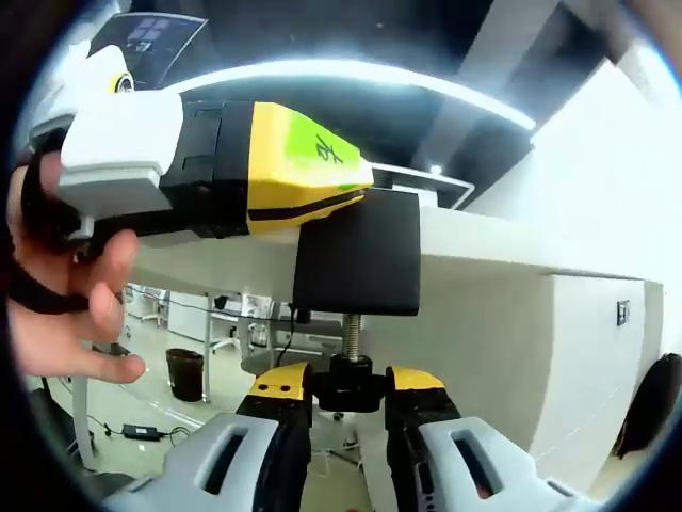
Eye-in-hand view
**Question:** what depth is point (244, 173) at
Tell me briefly.
**Answer:** Depth: 4.3 cm.

**Question:** How far does the camera sit from the threaded screw located at (351, 333)? Tell me briefly.
**Answer:** Roughly 9.6 cm from the viewpoint.

**Question:** Which is the closer of the two, point (379, 219) or the bin located at (183, 374)? Tell me briefly.
**Answer:** Pretty sure it's point (379, 219).

**Question:** Say how far the black fixture located at (357, 265) is from the bin located at (183, 374). Tell me briefly.
**Answer:** I get 137.1 cm.

**Question:** does point (348, 146) sit further than 10 cm away from the lens
Answer yes or no.
**Answer:** no

**Question:** camera to point (424, 79) longer than camera to the black fixture located at (357, 265)? Answer yes or no.
**Answer:** yes

